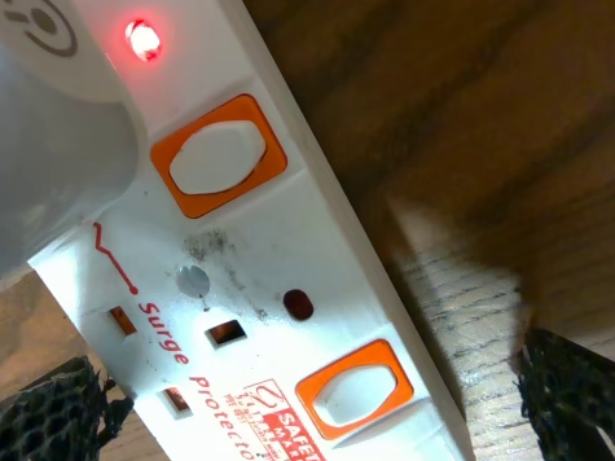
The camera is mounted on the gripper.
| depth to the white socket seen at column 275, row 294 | 7.9 cm |
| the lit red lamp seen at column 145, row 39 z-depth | 6.8 cm |
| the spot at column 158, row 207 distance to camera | 7.6 cm |
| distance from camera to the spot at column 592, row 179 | 8.3 cm |
